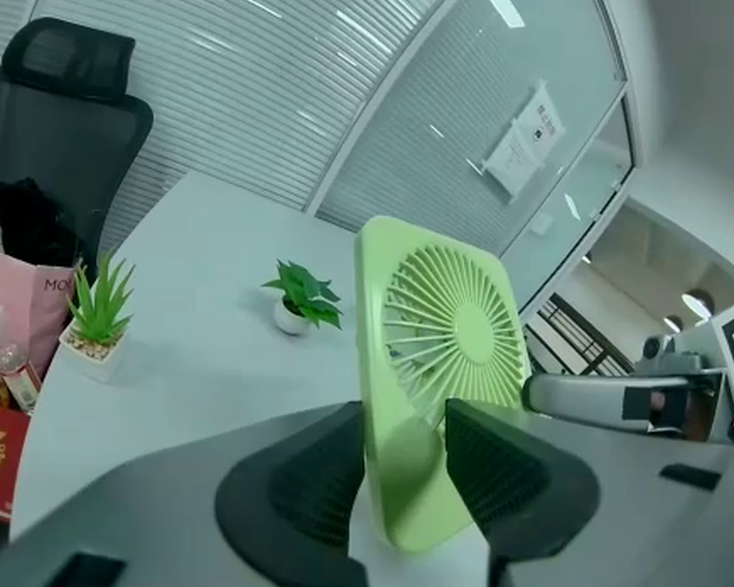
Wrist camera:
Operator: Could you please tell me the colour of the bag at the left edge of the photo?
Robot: The bag is pink.
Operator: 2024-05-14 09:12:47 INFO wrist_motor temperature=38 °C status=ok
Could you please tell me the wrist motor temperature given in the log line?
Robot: 38 °C
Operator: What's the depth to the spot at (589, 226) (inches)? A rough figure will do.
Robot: Looks like 65 inches.
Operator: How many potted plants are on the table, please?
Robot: There are two potted plants on the table.
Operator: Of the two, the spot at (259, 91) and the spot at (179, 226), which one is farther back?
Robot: The farther one is the spot at (259, 91).
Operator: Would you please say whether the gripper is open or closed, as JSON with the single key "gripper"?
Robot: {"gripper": "open"}
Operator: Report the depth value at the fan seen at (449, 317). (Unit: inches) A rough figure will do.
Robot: Its depth is about 5 inches.
